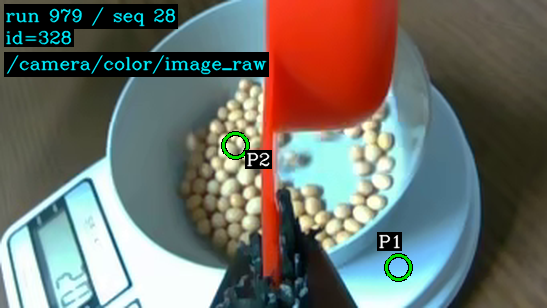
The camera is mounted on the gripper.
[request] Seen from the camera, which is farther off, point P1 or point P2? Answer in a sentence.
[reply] Point P2 is the farther one.
